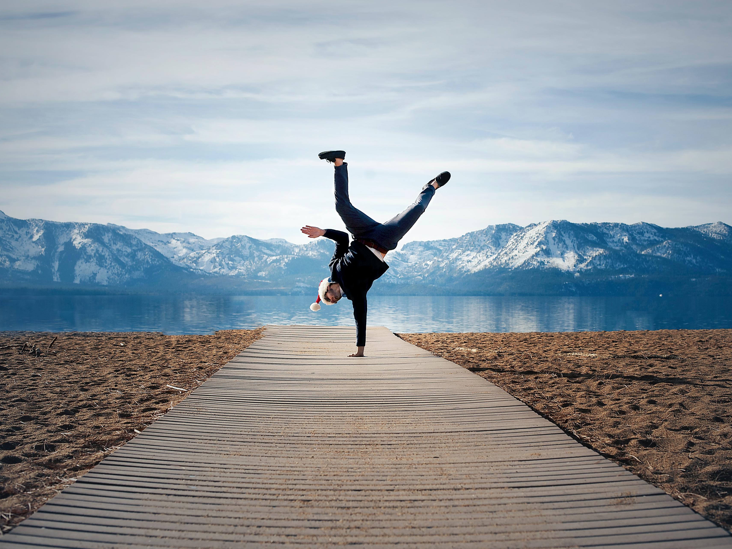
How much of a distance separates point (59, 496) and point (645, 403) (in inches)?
297

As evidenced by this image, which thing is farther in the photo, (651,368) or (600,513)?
(651,368)

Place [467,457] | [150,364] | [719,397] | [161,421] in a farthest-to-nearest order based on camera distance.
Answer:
[150,364] > [719,397] > [161,421] > [467,457]

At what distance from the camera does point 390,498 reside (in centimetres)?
357

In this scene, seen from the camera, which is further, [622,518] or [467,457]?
[467,457]

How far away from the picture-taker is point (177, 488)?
3737 millimetres

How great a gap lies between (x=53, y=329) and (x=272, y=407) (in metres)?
43.4

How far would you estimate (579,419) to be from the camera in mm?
6412

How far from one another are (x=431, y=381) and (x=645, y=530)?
476 centimetres

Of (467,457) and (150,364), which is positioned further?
(150,364)

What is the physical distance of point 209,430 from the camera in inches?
205

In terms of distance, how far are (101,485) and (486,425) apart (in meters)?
3.82

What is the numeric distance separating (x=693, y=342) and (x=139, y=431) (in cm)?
1555

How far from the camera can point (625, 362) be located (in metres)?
11.0

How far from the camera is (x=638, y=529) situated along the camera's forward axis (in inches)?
122

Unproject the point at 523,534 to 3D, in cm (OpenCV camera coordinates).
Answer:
(103, 170, 304)

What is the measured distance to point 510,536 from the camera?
9.97 feet

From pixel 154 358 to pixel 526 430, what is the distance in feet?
32.5

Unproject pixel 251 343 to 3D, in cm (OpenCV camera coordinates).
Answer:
(-319, 194, 1323)

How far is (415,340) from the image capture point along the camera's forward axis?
17417 millimetres

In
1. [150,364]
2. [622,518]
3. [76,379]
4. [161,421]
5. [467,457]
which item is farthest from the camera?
[150,364]

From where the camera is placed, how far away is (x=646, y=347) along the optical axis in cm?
1341

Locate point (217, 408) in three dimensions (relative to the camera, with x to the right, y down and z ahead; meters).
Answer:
(-1.89, 1.72, 6.09)
